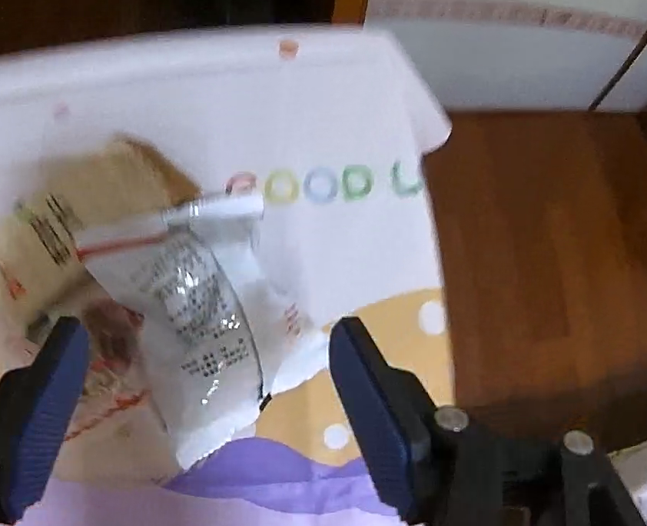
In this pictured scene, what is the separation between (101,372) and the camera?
0.214m

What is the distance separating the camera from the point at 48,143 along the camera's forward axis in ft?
0.816

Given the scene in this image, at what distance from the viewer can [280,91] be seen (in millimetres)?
275

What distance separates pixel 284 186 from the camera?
257 millimetres

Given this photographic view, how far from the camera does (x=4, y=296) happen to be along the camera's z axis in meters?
0.210

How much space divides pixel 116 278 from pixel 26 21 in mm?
1362

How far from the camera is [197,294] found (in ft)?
0.588

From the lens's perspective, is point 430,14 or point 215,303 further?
point 430,14

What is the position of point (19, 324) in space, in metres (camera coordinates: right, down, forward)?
(-0.160, 0.038, 0.214)

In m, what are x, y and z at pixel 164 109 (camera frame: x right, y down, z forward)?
(-0.095, -0.093, 0.263)

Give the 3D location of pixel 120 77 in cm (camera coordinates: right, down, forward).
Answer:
(-12.9, -12.0, 26.7)

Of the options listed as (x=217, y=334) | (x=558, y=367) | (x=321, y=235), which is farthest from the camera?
(x=558, y=367)

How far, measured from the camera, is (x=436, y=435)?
0.267ft

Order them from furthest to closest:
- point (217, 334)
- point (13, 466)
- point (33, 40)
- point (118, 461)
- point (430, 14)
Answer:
point (33, 40) > point (430, 14) > point (118, 461) > point (217, 334) > point (13, 466)

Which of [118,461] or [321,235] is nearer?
[118,461]

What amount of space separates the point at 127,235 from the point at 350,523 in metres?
0.175

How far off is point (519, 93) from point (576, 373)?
0.657 meters

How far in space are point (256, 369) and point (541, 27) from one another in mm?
937

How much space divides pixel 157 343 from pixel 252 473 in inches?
3.31

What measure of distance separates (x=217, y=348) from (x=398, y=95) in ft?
0.642

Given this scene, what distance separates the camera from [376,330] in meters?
0.240

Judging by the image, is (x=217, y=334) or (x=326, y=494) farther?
(x=326, y=494)

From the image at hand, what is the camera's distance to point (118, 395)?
213 millimetres
